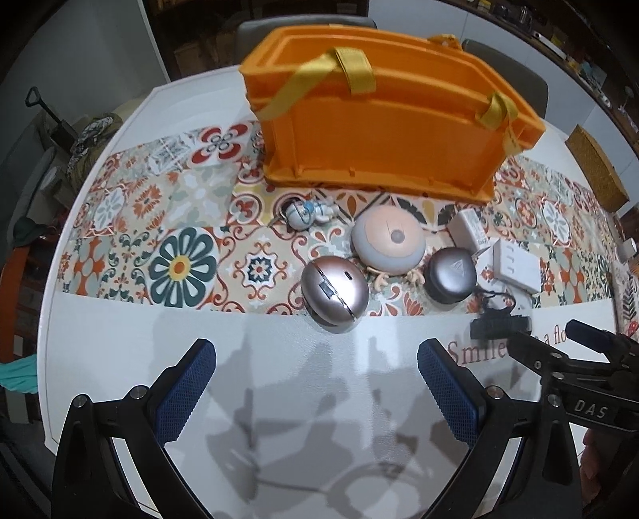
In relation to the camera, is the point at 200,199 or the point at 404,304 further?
the point at 200,199

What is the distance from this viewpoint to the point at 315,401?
191 mm

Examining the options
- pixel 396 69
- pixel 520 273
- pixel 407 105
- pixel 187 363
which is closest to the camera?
pixel 187 363

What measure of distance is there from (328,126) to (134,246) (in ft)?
0.870

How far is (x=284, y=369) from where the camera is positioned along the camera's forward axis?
201 mm

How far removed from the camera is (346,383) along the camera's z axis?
19.7cm

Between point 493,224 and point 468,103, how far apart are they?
0.568 feet

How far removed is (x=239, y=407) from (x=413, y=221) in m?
0.235

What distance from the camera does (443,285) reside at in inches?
7.92

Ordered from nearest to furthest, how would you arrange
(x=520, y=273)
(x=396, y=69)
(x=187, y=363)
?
(x=187, y=363) < (x=520, y=273) < (x=396, y=69)

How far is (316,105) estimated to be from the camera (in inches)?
6.55

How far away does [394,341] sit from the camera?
8.19 inches

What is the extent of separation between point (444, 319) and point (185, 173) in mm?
365

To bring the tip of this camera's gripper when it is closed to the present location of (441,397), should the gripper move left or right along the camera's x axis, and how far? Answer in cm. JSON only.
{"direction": "right", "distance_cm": 5.1}

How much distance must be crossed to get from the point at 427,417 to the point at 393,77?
0.286m

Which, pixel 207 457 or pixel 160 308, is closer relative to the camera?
pixel 207 457

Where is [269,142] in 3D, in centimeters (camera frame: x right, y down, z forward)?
(-5.3, -14.5, 24.6)

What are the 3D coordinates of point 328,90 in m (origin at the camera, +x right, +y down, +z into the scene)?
(0.009, -0.140, 0.151)

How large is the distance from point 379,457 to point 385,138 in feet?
0.974

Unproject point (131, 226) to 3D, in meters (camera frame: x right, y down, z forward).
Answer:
(-0.251, -0.062, 0.259)

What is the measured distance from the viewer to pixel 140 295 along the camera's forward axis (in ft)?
0.738

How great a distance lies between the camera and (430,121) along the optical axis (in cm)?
16.7

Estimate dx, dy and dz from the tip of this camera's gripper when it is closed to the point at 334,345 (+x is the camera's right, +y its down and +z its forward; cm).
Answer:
(1.6, 3.0, 7.8)

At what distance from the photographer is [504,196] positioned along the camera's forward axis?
0.888 feet

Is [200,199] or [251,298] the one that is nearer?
[251,298]

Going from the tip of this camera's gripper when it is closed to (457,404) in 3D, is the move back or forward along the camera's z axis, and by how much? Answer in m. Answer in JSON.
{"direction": "back", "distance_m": 0.062}

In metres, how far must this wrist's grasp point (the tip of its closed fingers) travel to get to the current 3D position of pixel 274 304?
0.099
